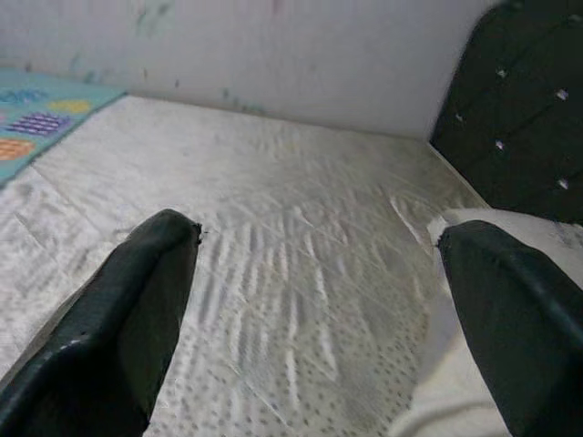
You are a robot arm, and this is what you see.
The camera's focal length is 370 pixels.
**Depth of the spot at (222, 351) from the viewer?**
54.1cm

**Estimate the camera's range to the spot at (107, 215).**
76.5cm

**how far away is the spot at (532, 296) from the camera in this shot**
6.7cm

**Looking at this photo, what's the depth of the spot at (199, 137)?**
116.4cm

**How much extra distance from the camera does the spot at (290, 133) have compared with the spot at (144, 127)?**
17.5cm

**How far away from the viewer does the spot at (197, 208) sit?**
83.7cm

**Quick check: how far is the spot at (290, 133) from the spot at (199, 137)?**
32.9cm

